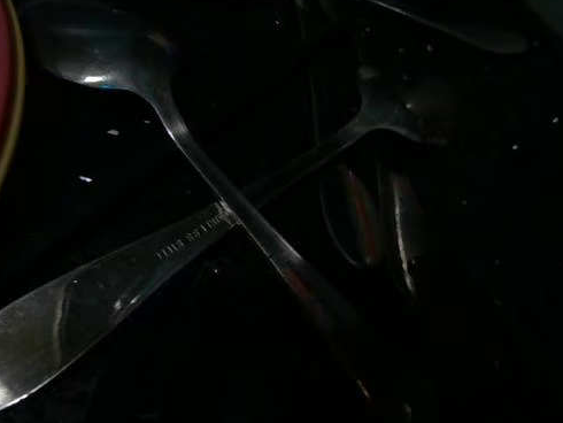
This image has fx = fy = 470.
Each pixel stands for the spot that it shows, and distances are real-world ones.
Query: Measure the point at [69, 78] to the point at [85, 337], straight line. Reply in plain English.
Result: Straight-line distance, the point at [69, 78] to the point at [85, 337]: 0.070 metres.
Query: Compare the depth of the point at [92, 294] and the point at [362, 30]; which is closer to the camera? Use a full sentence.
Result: Depth-wise, of the point at [92, 294] and the point at [362, 30], the nearer is the point at [92, 294].
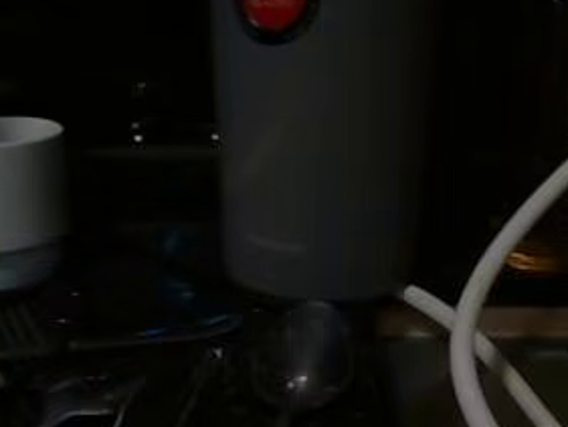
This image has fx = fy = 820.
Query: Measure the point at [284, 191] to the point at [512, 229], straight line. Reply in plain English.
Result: Straight-line distance, the point at [284, 191] to the point at [512, 229]: 0.112 metres.
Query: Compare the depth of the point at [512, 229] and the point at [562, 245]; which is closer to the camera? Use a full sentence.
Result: Depth-wise, of the point at [512, 229] and the point at [562, 245], the nearer is the point at [512, 229].
